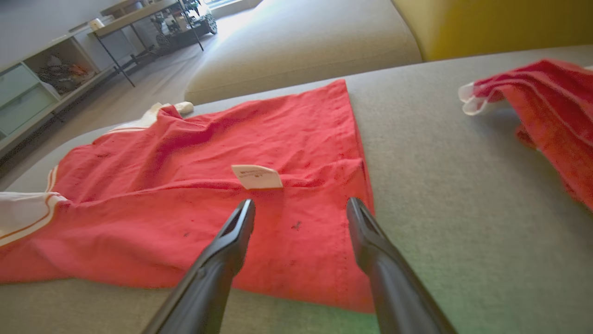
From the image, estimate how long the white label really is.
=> about 31mm
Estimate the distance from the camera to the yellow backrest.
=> about 335mm
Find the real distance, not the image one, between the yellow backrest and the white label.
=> about 425mm
